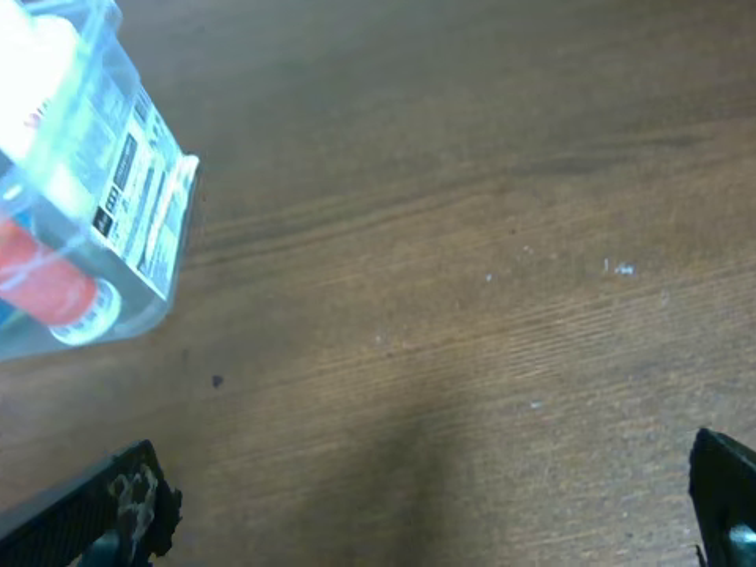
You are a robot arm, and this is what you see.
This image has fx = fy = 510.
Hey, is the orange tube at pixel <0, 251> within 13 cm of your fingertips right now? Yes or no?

no

